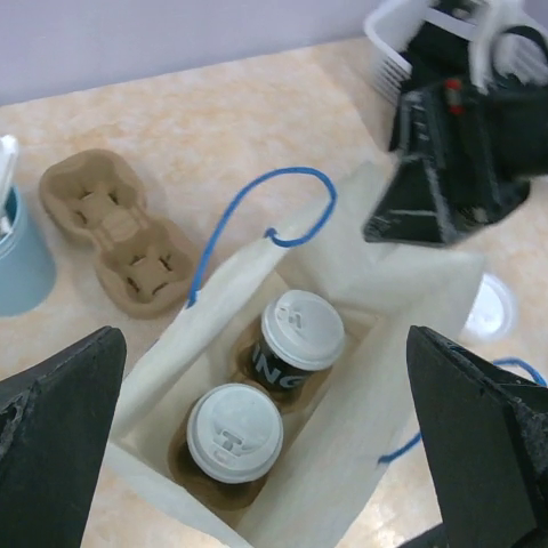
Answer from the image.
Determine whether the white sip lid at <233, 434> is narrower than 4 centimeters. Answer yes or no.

No.

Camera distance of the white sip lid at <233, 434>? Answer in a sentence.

The distance between the lens and the white sip lid at <233, 434> is 45.1 centimeters.

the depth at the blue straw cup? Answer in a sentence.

Judging by eye, the blue straw cup is 48.6 centimeters from the camera.

